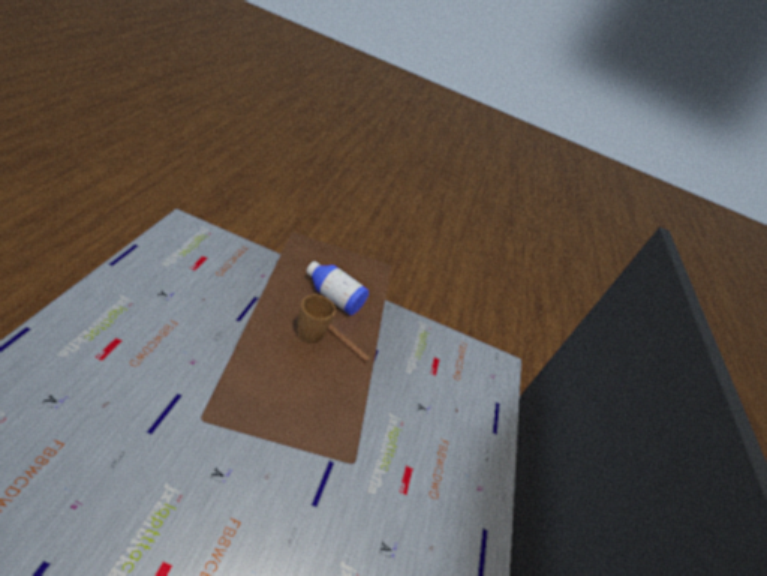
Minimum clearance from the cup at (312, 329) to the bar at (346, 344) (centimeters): 1.1 cm
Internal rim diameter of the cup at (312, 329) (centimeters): 6.1 cm
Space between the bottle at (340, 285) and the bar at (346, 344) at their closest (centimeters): 4.8 cm
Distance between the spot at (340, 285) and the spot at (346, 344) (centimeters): 12.7 cm
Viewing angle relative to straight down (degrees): 51 degrees
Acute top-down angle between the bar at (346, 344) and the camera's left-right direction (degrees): 39 degrees
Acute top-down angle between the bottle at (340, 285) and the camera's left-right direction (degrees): 34 degrees
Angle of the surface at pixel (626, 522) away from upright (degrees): 0 degrees
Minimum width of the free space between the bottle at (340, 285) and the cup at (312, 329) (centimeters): 6.2 cm
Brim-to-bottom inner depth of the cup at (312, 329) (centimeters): 7.2 cm
